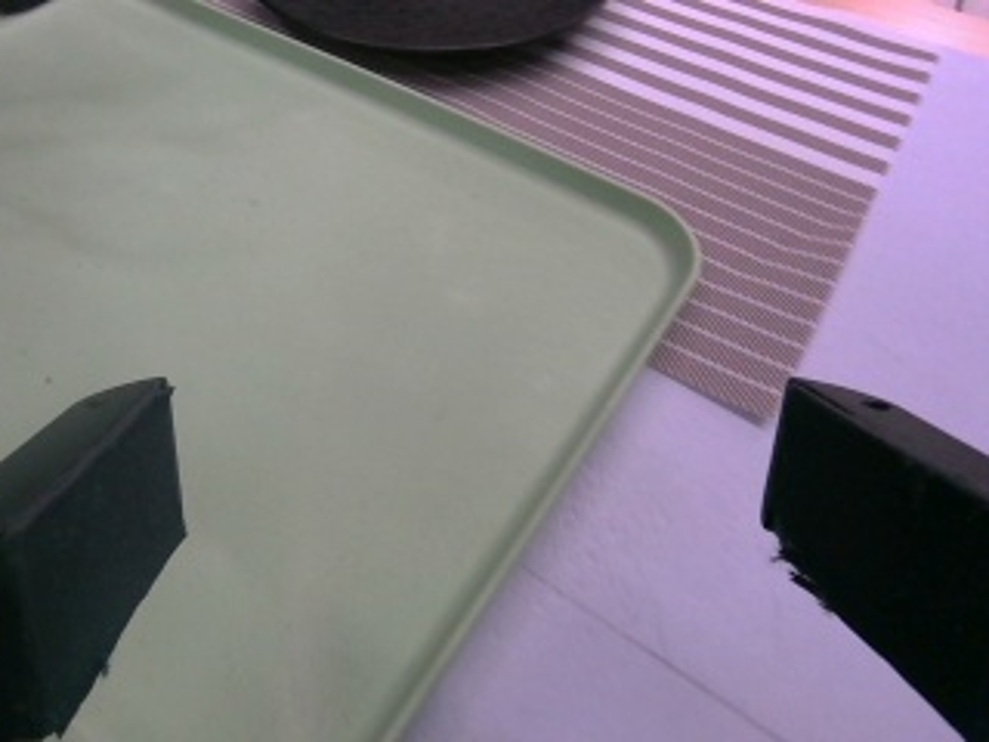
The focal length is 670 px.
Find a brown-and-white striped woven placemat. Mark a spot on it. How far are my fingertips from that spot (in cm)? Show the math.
Where the fingertips would meet: pixel (463, 409), depth ≈ 11.2 cm
Brown-and-white striped woven placemat: pixel (737, 103), depth ≈ 33.0 cm
Ahead = object depth - fingertip depth = 33.0 - 11.2 = 21.8 cm
Right of the fingertips ≈ 15.3 cm
Down from the fingertips ≈ -13.8 cm
Total distance = sqrt(ahead^2 + right^2 + down^2) = sqrt(21.8^2 + 15.3^2 + (-13.8)^2) = 30.0 cm
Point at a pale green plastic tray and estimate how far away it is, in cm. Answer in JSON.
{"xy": [109, 193], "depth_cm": 28.2}
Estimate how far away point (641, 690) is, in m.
0.178
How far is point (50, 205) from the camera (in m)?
0.278
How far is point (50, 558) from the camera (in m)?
0.064
